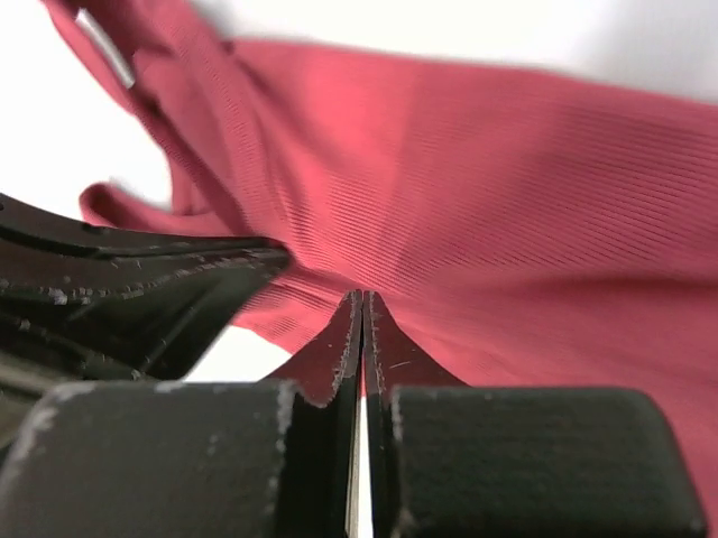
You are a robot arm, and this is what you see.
Q: how much farther is the point at column 178, row 25 compared to the point at column 589, row 116
Give it in centimeters.
A: The gap is 10.9 cm.
Q: depth of the point at column 611, row 122 relative to the point at column 238, row 518, how much more
Give it in centimeters.
A: Something like 10.5 cm.
Q: What's farther from the viewpoint: the point at column 561, row 297 or the point at column 600, row 246?
A: It would be the point at column 561, row 297.
